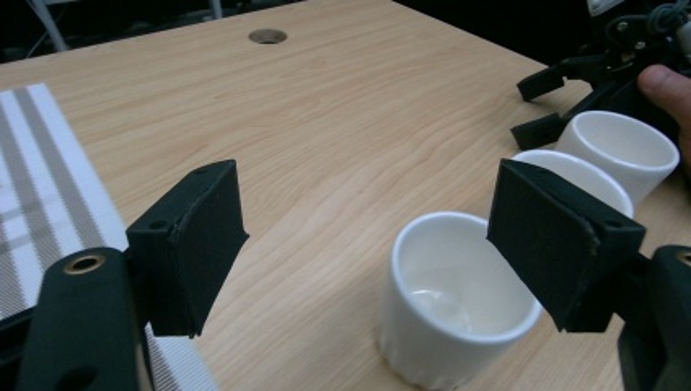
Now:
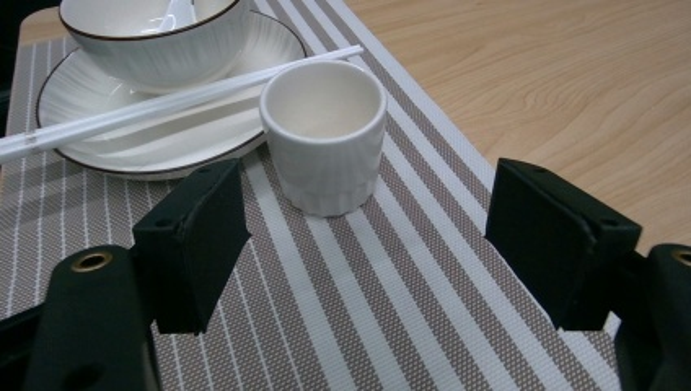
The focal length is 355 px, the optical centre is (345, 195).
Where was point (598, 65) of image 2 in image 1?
[321, 151]
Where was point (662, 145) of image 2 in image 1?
[363, 233]
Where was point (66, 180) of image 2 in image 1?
out of view
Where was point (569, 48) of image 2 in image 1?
[297, 135]
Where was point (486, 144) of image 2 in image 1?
hidden
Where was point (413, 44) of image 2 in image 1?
[126, 153]
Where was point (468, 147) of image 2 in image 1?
hidden
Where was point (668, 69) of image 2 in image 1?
[384, 147]
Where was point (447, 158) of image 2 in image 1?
hidden
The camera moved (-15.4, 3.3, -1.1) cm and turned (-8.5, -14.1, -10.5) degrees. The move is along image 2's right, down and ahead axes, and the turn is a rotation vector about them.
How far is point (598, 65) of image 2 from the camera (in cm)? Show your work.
Same point in image 1: (321, 151)
Lens distortion: small
Corrected for the turn = (321, 151) rotated by (8.5, 14.1, 10.5) degrees = (423, 99)
Disparity in x = 423 - 598 = -175 px
Pixels from centre = 423 - 345 = 78 px
Depth = (focal length * move right - pixels from centre * move ahead) / disparity = (355 * (-15.4) - 78 * (-1.1)) / (-175) = (-5467 - (-85.8)) / (-175) = -5381.2 / (-175) = 30.7 cm
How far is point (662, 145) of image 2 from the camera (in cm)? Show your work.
Same point in image 1: (363, 233)
Lens distortion: small
Corrected for the turn = (363, 233) rotated by (8.5, 14.1, 10.5) degrees = (450, 192)
Disparity in x = 450 - 662 = -212 px
Pixels from centre = 450 - 345 = 105 px
Depth = (focal length * move right - pixels from centre * move ahead) / disparity = (355 * (-15.4) - 105 * (-1.1)) / (-212) = (-5467 - (-115.5)) / (-212) = -5351.5 / (-212) = 25.2 cm
